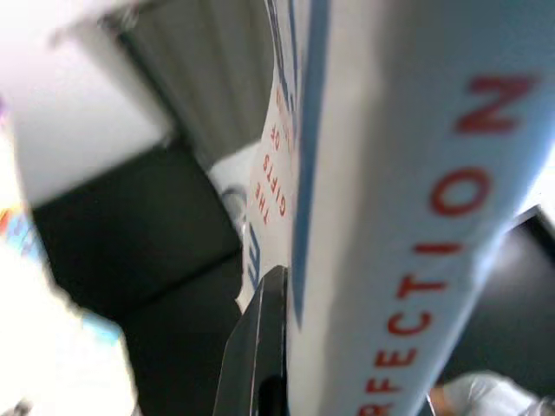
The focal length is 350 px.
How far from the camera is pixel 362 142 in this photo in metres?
0.035

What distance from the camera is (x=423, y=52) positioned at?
3.2 centimetres

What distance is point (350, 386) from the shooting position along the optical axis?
0.162 ft

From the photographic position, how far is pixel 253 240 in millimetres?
159

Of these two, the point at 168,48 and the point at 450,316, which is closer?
the point at 450,316

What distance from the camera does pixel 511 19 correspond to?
32mm

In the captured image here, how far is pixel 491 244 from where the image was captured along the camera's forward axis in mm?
38

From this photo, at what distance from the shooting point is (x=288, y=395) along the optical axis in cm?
6.3

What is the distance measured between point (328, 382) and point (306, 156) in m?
0.033

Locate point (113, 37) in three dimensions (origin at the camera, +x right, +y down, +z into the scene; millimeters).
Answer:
(-366, -372, 773)

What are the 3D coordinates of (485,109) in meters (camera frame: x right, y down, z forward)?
(0.020, -0.009, 0.033)

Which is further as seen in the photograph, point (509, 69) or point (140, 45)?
point (140, 45)

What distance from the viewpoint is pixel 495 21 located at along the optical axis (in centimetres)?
3.2

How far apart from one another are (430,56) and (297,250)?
0.107 feet

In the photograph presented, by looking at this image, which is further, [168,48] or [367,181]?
[168,48]

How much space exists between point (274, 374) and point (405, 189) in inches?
1.83

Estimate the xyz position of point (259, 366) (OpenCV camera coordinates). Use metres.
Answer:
(-0.004, 0.030, 0.065)

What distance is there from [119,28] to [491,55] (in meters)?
0.910

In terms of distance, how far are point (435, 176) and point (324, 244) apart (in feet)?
0.050

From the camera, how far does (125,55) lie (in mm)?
813
